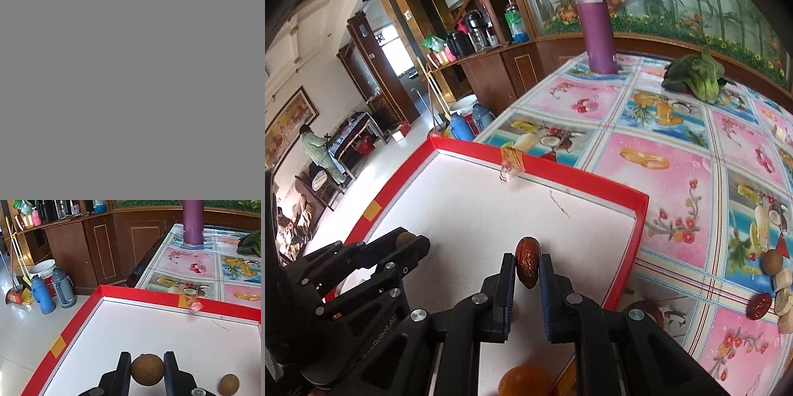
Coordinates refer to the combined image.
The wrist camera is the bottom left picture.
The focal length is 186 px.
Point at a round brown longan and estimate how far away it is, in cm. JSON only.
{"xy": [147, 370], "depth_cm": 10.7}
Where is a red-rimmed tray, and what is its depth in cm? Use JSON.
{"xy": [75, 330], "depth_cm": 23.4}
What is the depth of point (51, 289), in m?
1.592
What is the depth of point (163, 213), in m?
1.210
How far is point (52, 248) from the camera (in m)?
1.445
